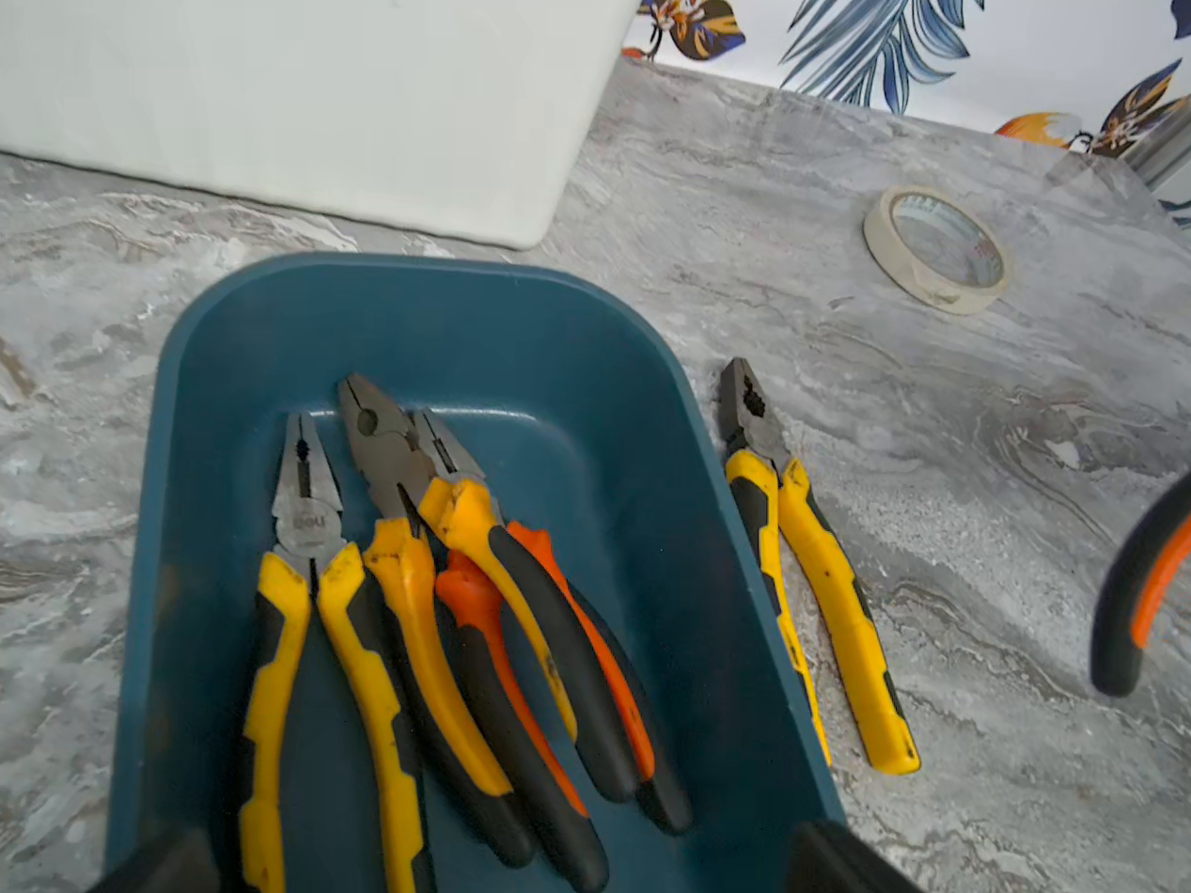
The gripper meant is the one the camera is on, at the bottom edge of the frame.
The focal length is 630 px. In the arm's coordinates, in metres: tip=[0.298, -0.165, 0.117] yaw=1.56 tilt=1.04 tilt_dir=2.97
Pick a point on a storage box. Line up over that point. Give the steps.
Storage box: pixel (393, 270)
Spot straight below the gripper: (421, 891)
Error right in the picture ≈ -0.026 m
Error up in the picture ≈ 0.170 m
Picture right, in the arm's axes = (cos(yaw), sin(yaw)) = (cos(1.56), sin(1.56)) = (0.011, 1.000)
Picture up, in the arm's axes = (-sin(yaw), cos(yaw)) = (-1.000, 0.011)
Move = error right × picture right + error up × picture up = -0.026 × (0.011, 1.000) + 0.170 × (-1.000, 0.011) = (-0.170, -0.024) m
New position = tip + move = (0.298, -0.165) + (-0.170, -0.024) = (0.128, -0.189) m
Length of the move = √((-0.170)² + (-0.024)²) = 0.172 m
Already lined up (within 0.02 m)? 0.172 ≥ 0.02, so no
